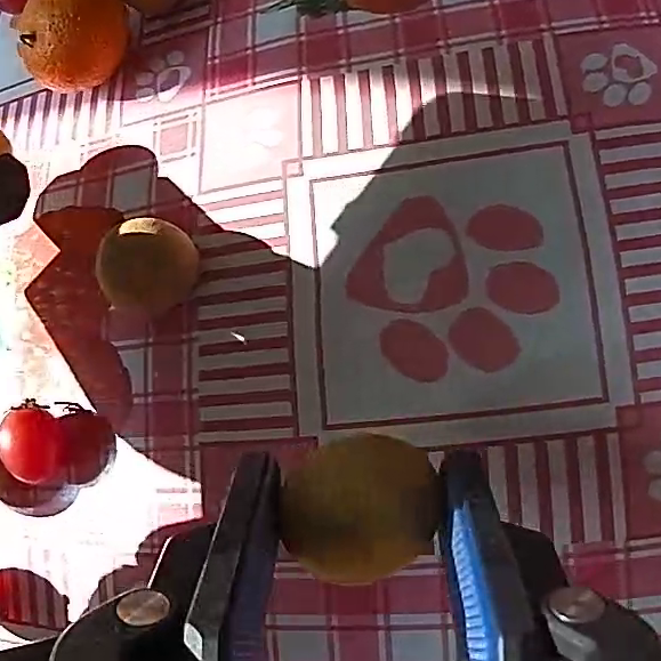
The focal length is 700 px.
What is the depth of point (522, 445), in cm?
14.7
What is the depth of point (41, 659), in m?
0.072
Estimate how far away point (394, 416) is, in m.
0.157
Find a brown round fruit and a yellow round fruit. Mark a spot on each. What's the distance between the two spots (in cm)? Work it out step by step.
Brown round fruit: at (147, 265), depth ~ 16.1 cm
Yellow round fruit: at (360, 508), depth ~ 11.0 cm
Offset across the image ~ 6.5 cm
Depth offset = 16.1 - 11.0 = 5.1 cm
Distance = sqrt(offset across the image**2 + depth offset**2) = sqrt(6.5**2 + 5.1**2) = 8.3 cm
